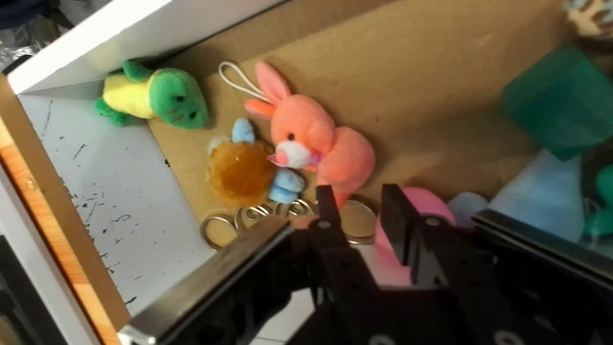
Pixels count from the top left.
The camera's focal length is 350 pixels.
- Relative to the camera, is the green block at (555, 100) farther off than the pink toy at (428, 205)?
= No.
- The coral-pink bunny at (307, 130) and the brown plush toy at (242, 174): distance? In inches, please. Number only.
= 2.1
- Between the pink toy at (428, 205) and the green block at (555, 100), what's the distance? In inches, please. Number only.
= 2.7
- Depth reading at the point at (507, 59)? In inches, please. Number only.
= 5.8
